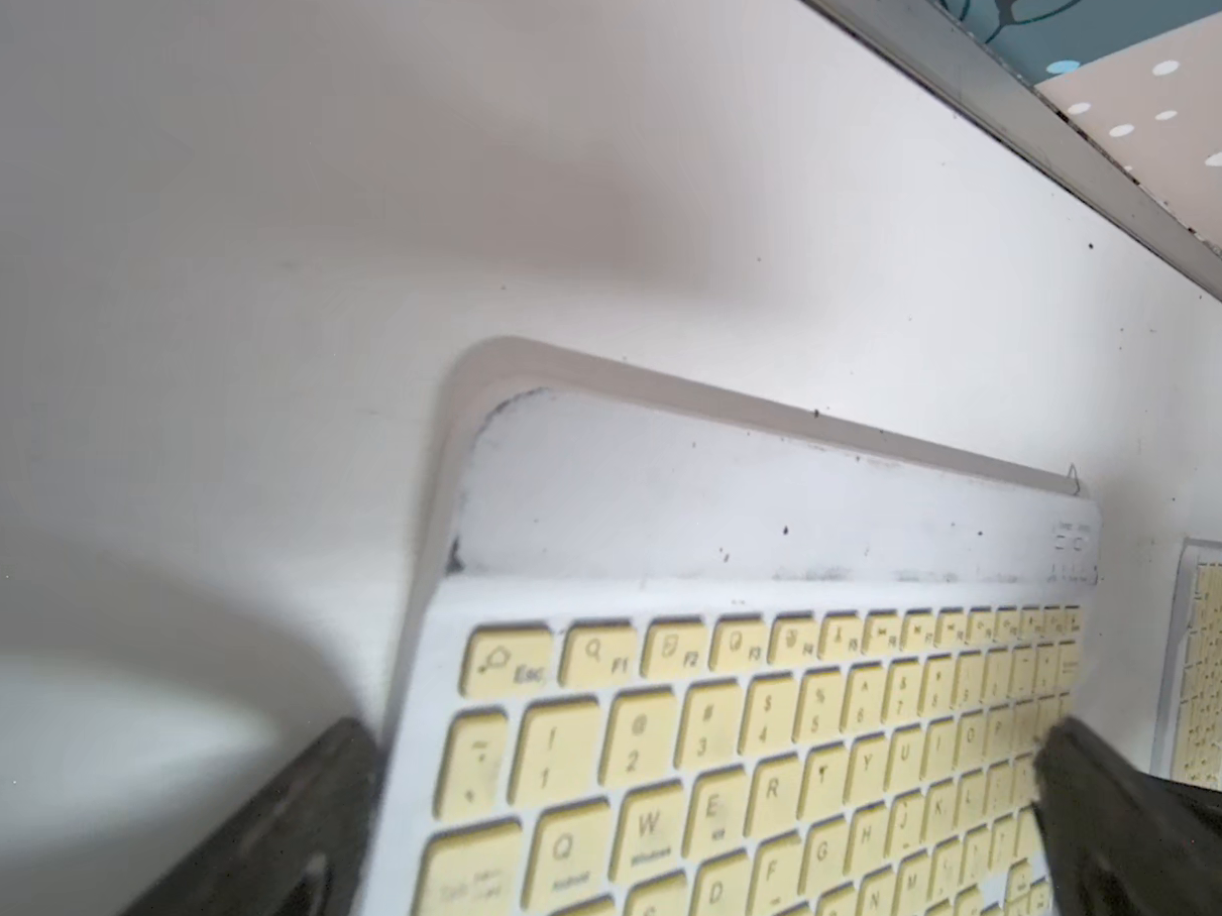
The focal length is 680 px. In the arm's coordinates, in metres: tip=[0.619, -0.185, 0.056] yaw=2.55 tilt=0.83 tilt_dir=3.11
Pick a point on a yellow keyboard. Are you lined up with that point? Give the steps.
Yellow keyboard: pixel (733, 800)
Going straight down, the gripper lands at: (597, 675)
Offset right in the picture ≈ 0.031 m
Offset up in the picture ≈ -0.034 m
Picture right, in the arm's axes = (cos(yaw), sin(yaw)) = (cos(2.55), sin(2.55)) = (-0.830, 0.558)
Picture up, in the arm's axes = (-sin(yaw), cos(yaw)) = (-0.558, -0.830)
Move = offset right * picture right + offset up * picture up = 0.031 * (-0.830, 0.558) + (-0.034) * (-0.558, -0.830) = (-0.007, 0.046) m
Goal = tip + move = (0.619, -0.185) + (-0.007, 0.046) = (0.612, -0.139) m
Distance to move = sqrt((-0.007)^2 + 0.046^2) = 0.047 m
Lined up (within 0.02 m)? 0.047 >= 0.02, so no
